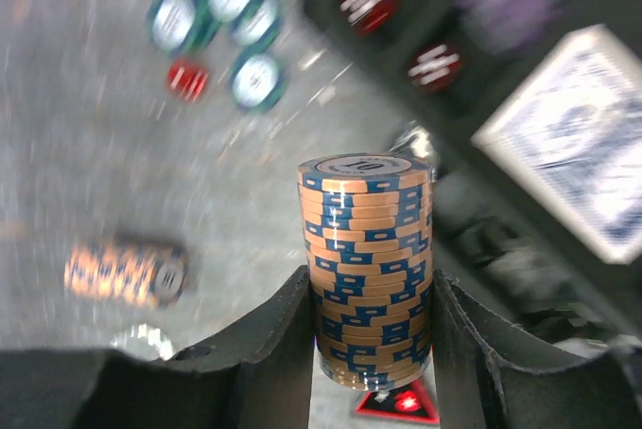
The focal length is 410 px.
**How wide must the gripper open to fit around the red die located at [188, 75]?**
2.8 cm

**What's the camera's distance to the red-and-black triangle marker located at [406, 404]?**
28.1 cm

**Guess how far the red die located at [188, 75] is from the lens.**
28.2 cm

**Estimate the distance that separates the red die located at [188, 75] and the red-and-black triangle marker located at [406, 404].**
27.3 cm

